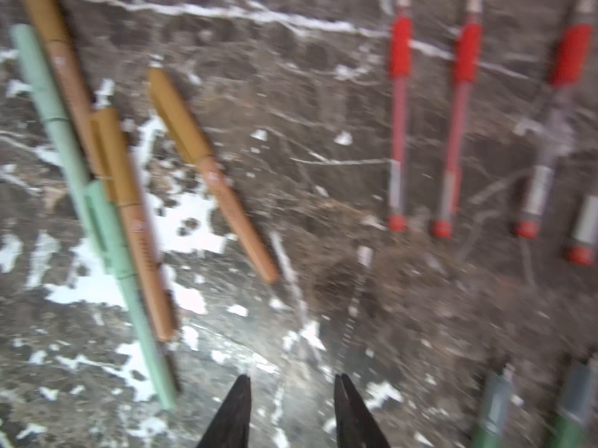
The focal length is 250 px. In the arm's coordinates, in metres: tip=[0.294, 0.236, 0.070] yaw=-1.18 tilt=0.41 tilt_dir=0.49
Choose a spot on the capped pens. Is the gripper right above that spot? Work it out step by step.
Capped pens: pixel (136, 232)
Where the gripper would land: (295, 305)
Error right in the image: about -0.096 m
Error up in the image: about 0.042 m
Image right, in the arm's axes = (cos(yaw), sin(yaw)) = (cos(-1.18), sin(-1.18)) = (0.381, -0.925)
Image up, in the arm's axes = (-sin(yaw), cos(yaw)) = (0.925, 0.381)
Move = error right * image right + error up * image up = -0.096 * (0.381, -0.925) + 0.042 * (0.925, 0.381) = (0.002, 0.105) m
Target = tip + move = (0.294, 0.236) + (0.002, 0.105) = (0.296, 0.341) m
Distance to move = sqrt(0.002^2 + 0.105^2) = 0.105 m
Lined up (within 0.02 m)? 0.105 >= 0.02, so no
